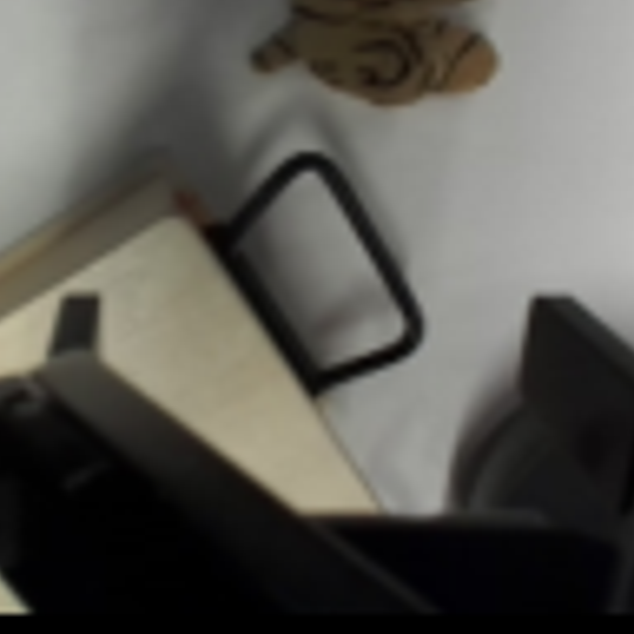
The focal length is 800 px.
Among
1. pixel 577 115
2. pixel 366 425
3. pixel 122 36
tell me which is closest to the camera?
pixel 122 36

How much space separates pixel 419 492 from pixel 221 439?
0.583 ft

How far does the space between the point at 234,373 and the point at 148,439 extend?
8.03 inches

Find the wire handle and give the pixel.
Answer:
(326,274)

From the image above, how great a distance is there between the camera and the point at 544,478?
0.393m

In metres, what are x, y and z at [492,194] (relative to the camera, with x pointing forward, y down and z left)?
(0.402, -0.060, -0.082)

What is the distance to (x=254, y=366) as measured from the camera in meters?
0.298

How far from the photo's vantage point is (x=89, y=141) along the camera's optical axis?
35.5 cm

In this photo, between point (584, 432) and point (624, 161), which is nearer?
point (584, 432)

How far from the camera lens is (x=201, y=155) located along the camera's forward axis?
368 millimetres

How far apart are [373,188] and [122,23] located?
0.466 ft

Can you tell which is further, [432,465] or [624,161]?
[432,465]

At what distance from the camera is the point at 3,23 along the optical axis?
328 millimetres

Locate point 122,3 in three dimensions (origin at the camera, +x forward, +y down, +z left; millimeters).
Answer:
(336, -141, 86)

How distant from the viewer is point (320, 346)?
413 mm

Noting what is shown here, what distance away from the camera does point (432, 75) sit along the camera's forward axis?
0.965ft

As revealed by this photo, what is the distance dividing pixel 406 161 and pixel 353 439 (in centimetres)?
14.6

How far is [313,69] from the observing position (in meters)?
0.325
